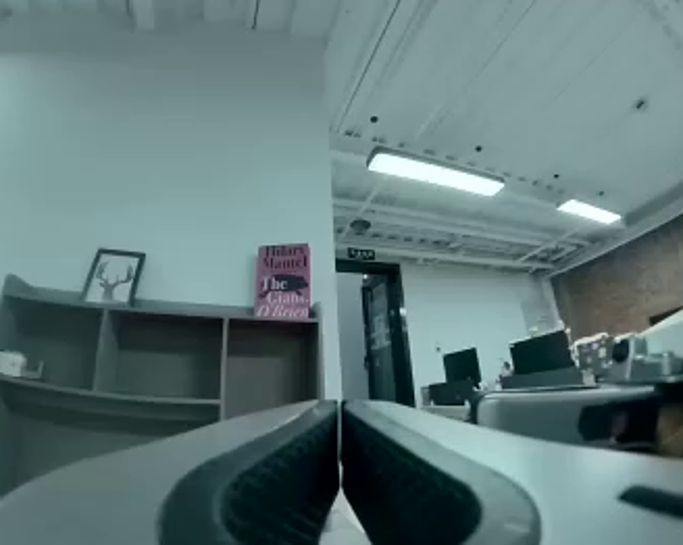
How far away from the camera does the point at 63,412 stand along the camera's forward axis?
0.64m

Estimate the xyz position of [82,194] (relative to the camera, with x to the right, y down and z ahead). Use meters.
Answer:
(-0.870, -0.246, 0.845)

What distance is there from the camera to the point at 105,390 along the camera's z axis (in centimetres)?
64.9

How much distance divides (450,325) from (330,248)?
11.659 feet

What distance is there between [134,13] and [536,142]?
3.06 metres

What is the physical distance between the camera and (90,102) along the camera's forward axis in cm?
94.9

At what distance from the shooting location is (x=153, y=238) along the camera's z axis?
89.3 cm

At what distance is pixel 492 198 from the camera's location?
10.363ft

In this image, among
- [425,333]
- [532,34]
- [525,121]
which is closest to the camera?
[532,34]

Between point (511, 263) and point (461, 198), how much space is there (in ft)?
6.67

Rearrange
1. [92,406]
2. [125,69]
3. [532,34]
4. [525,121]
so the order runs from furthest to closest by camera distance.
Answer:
[525,121]
[532,34]
[125,69]
[92,406]

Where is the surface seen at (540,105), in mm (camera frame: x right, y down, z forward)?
(1541, -1253, 1977)

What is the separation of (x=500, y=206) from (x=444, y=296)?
1522 mm

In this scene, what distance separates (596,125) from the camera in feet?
7.00

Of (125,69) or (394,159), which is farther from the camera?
(394,159)

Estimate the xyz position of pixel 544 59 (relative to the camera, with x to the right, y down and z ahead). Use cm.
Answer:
(137.4, -139.0, 160.5)

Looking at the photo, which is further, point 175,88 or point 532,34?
point 532,34

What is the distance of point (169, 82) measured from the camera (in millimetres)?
1108

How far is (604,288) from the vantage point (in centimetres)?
403.7

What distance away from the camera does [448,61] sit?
1.68 metres

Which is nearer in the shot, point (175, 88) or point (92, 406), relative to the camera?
point (92, 406)

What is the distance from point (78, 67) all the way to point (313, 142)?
115.8cm

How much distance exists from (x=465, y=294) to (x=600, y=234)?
7.693 ft
